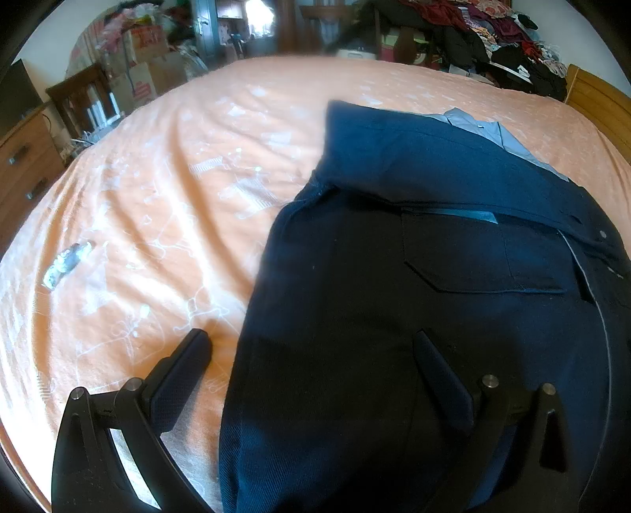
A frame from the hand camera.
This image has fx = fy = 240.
What's the camera depth reading for the spot at column 350, row 285 in meters?
0.133
depth check: the spot at column 208, row 291 vs the spot at column 362, row 187, which is farther
spot at column 362, row 187
Work out how far the spot at column 261, row 170 is from the camera's viewpoint. Report lengths in meters.
0.216
What's the spatial distance between the spot at column 260, row 331 and the spot at column 350, row 285 in meters?
0.054
Tell me if the spot at column 447, row 288 is nearer to the camera than 0.3 metres. Return a boolean.
true
So how far away from us is the spot at column 260, row 331 in this picture in meters?
0.116
If you stretched a string from the spot at column 261, row 170 straight to the spot at column 214, row 409, how long would it be in meters?
0.201
